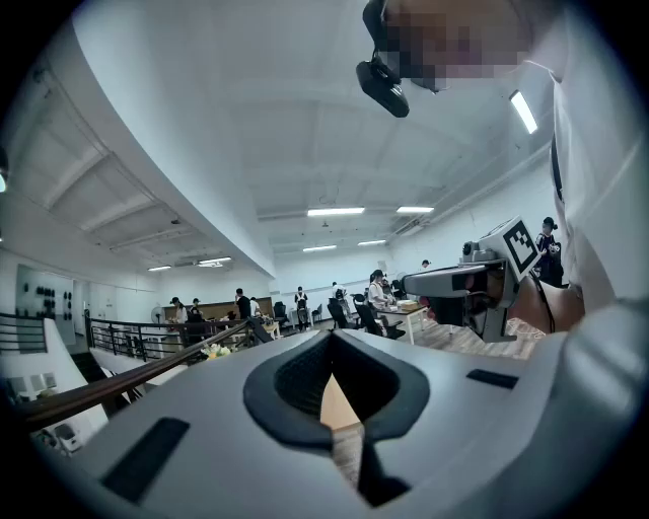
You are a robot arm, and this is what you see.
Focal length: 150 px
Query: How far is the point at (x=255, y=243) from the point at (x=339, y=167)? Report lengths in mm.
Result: 2378 mm.
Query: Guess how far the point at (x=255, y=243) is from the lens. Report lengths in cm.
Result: 320.7 cm.
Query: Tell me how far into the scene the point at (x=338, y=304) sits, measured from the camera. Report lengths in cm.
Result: 296.8 cm.
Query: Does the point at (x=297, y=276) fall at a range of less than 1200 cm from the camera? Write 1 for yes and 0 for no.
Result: 1
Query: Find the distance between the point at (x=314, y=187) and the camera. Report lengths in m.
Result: 3.192 m.
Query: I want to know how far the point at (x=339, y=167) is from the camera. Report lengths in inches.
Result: 108.1 in.
